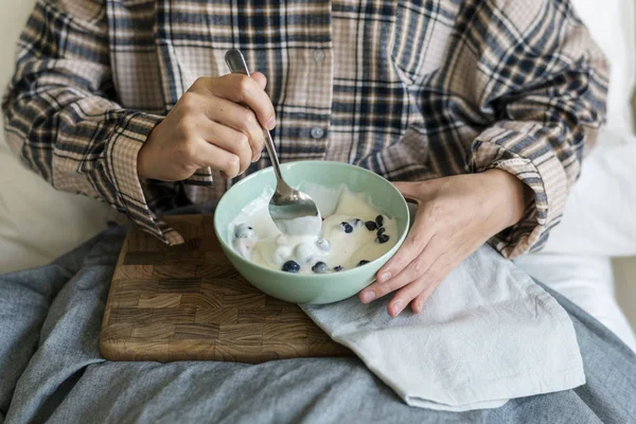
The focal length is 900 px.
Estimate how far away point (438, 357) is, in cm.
67.5
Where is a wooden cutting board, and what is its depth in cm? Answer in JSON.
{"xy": [199, 306], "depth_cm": 72.6}
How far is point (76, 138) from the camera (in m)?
0.79
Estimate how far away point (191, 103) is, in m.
0.69
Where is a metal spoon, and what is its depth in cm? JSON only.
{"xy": [284, 195], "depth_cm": 72.2}
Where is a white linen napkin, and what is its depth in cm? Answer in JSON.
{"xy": [464, 339], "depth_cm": 68.5}
